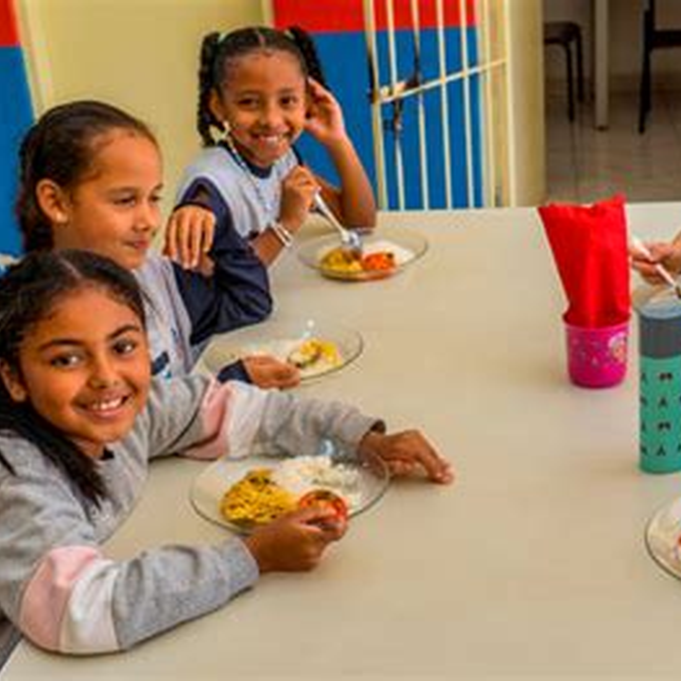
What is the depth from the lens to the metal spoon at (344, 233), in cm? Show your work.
Opposite edges: (314, 198), (361, 253)
Actual size across the view ≈ 13.4 cm
Apparent size = √((361 − 314)² + (253 − 198)²) = 72 px
Focal length ≈ 1240 px
Depth = focal length × actual size / apparent size = 1240 × 13.4 / 72 = 230.8 cm
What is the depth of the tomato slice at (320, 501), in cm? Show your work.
Opposite edges: (299, 498), (349, 511)
Actual size across the view ≈ 5.8 cm
Apparent size = √((349 − 299)² + (511 − 498)²) = 52 px
Depth = focal length × actual size / apparent size = 1240 × 5.8 / 52 = 138.3 cm
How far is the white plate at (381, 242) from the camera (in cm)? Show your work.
Opposite edges: (298, 256), (428, 248)
Actual size across the view ≈ 23.8 cm
Apparent size = √((428 − 298)² + (256 − 248)²) = 130 px
Depth = focal length × actual size / apparent size = 1240 × 23.8 / 130 = 227.0 cm
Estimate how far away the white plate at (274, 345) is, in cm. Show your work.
Opposite edges: (209, 343), (361, 354)
Actual size across the view ≈ 22.9 cm
Apparent size = √((361 − 209)² + (354 − 343)²) = 152 px
Depth = focal length × actual size / apparent size = 1240 × 22.9 / 152 = 186.8 cm
